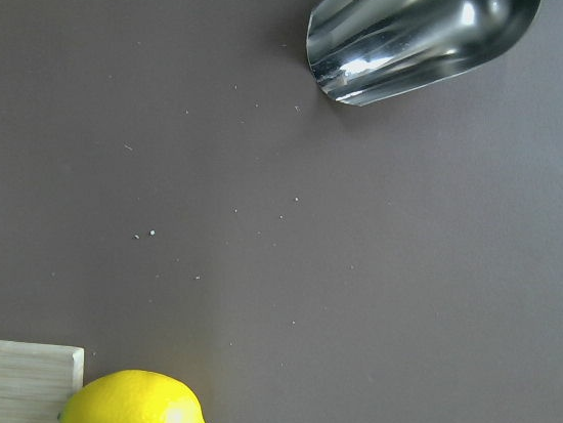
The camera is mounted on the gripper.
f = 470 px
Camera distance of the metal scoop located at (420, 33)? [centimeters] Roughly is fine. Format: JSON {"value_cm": 31}
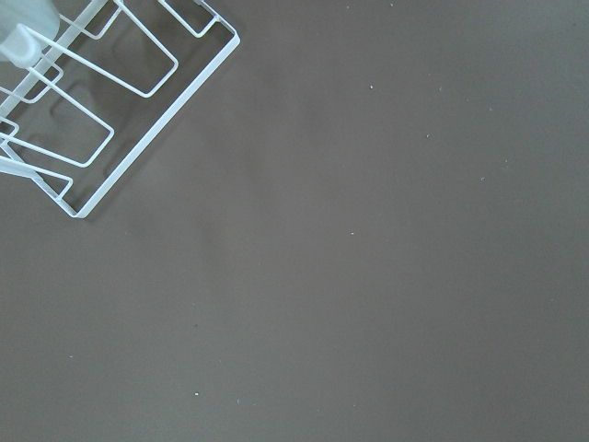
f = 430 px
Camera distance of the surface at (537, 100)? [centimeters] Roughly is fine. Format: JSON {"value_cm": 37}
